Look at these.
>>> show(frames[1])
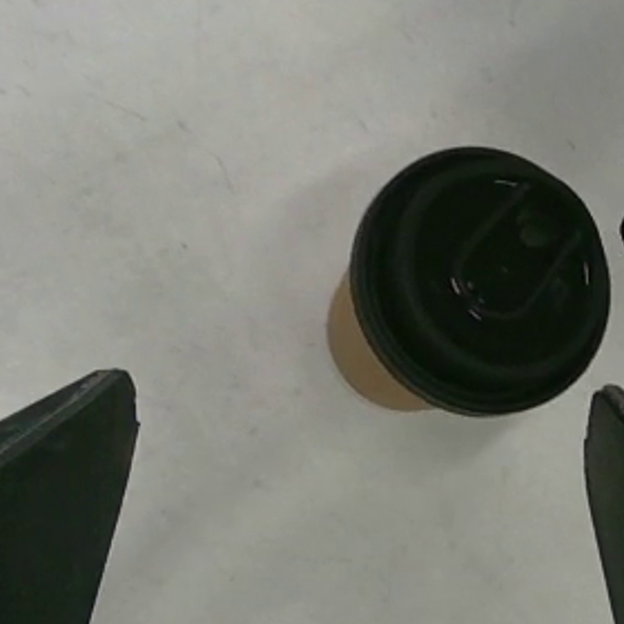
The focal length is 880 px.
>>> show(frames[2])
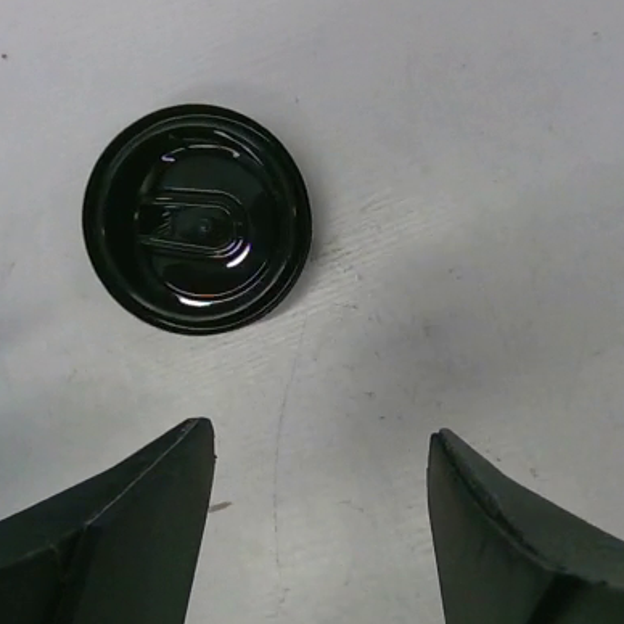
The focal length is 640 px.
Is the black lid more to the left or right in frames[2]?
left
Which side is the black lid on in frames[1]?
right
